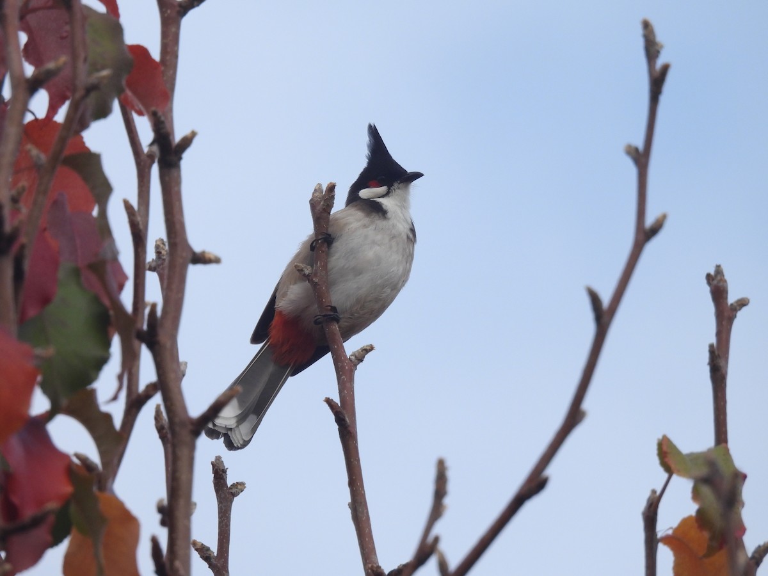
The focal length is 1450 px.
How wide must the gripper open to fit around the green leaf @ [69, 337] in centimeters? approx. 4.5cm
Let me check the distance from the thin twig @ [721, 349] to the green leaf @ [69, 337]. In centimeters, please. approx. 36.9cm
